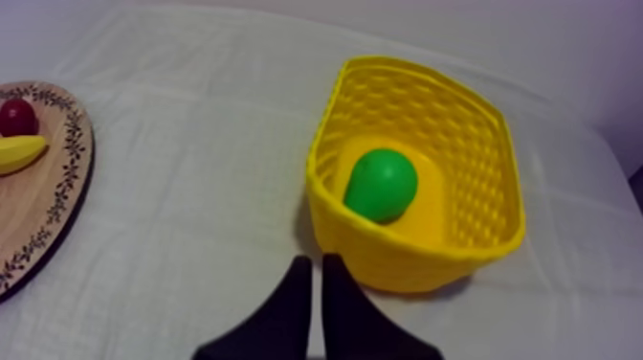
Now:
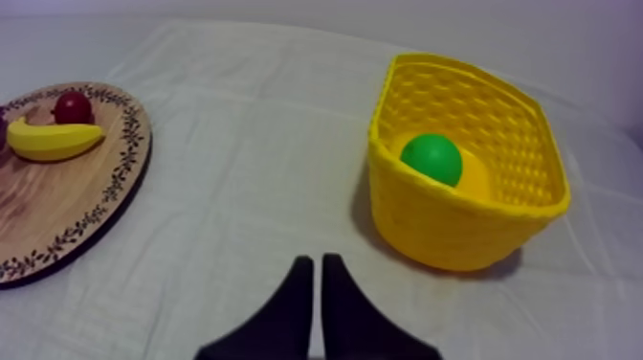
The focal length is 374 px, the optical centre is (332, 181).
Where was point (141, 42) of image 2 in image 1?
[90, 30]
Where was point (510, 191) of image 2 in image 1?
[464, 205]
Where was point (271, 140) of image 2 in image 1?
[215, 146]
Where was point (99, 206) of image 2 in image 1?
[43, 228]
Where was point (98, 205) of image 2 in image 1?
[42, 227]
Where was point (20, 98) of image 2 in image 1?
out of view
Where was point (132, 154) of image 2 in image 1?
[74, 168]
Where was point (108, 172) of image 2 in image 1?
[52, 189]
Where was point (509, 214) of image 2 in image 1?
[453, 257]
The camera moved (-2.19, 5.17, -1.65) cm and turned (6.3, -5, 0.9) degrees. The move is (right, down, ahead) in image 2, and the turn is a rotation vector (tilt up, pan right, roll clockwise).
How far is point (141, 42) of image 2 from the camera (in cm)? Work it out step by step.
In image 1: (90, 30)
Lens distortion: too large to triangulate
Depth ≈ 50.6 cm
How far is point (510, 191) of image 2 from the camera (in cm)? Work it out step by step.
In image 1: (464, 205)
Lens distortion: too large to triangulate
Depth ≈ 36.7 cm
